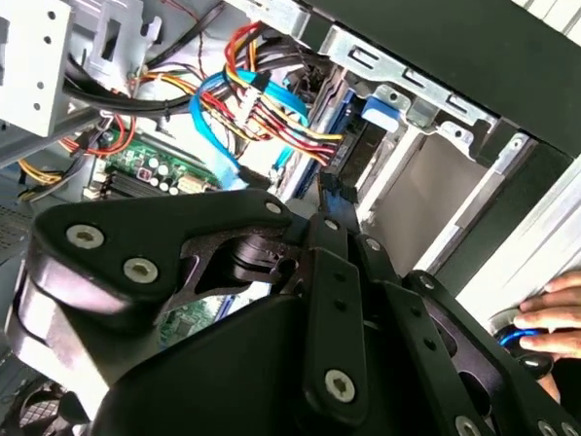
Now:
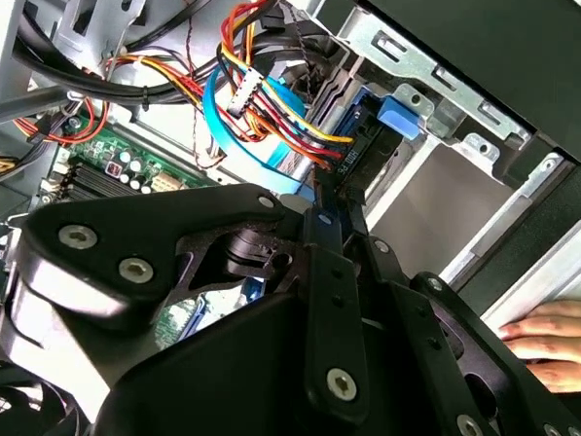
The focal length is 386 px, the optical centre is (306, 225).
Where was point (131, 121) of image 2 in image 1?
[157, 130]
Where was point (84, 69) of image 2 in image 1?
[112, 90]
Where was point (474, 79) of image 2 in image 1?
[438, 77]
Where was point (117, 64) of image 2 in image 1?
[140, 83]
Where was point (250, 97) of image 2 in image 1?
[253, 109]
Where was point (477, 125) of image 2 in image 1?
[447, 115]
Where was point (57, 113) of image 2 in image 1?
[93, 129]
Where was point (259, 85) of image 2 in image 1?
[258, 98]
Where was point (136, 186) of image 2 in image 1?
[165, 187]
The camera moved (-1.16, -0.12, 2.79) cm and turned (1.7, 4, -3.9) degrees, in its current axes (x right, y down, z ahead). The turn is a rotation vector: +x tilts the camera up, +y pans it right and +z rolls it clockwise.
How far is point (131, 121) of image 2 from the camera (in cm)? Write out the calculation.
Same point in image 1: (157, 130)
Lens distortion: small
With the camera's turn undone = (157, 130) rotated by (-1.7, -4, 3.9) degrees = (133, 128)
Parallax in y = 128 - 121 = 7 px, too small to triangulate
Estimated depth ≈ 29.7 cm
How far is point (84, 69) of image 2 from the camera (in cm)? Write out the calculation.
Same point in image 1: (112, 90)
Lens distortion: small
With the camera's turn undone = (112, 90) rotated by (-1.7, -4, 3.9) degrees = (89, 84)
Parallax in y = 84 - 69 = 15 px
Pixels from centre = 84 - 225 = -141 px
Depth = (focal length * move down - pixels from centre * move ahead) / parallax = (386 * (-0.12) - (-141) * 2.79) / 15 = (-46.32 - (-393.39)) / 15 = 347.07 / 15 = 23.1 cm
